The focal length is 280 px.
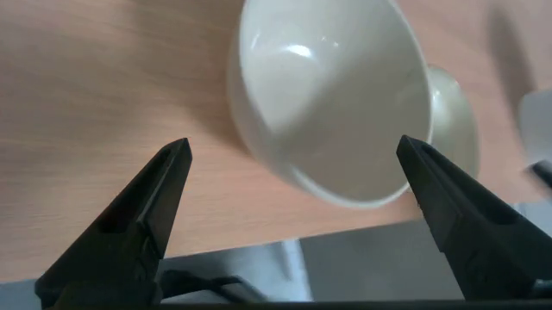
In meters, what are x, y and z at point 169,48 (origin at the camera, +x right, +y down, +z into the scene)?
(-0.071, -0.073, 0.187)

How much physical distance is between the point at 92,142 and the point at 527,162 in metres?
0.595

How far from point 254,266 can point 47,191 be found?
3.176ft

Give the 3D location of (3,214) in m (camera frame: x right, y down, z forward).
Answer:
(-0.126, 0.027, 0.128)

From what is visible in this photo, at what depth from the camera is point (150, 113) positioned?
0.565 feet

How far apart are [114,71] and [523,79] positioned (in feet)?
2.404

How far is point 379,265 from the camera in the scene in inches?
27.85

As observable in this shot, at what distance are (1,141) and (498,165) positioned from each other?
1.852 feet

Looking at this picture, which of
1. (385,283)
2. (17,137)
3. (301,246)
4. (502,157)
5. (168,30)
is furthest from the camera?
(301,246)

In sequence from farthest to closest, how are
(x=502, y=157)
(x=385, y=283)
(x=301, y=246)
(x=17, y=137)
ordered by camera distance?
(x=301, y=246)
(x=385, y=283)
(x=502, y=157)
(x=17, y=137)

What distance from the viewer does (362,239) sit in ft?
2.433

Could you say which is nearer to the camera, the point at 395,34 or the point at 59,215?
the point at 59,215

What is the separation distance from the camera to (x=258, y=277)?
1029 millimetres

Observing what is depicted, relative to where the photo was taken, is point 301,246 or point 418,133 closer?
point 418,133

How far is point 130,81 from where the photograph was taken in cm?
17.0

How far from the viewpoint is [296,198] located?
0.217 m

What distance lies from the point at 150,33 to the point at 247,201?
0.424 ft

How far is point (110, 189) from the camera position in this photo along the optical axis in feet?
0.502

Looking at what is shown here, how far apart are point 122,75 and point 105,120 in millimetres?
30

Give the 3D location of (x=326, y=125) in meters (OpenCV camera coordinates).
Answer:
(0.041, -0.026, 0.228)

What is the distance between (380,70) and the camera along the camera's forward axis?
21.5cm

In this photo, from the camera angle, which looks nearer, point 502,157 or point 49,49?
point 49,49

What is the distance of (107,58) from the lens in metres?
0.165
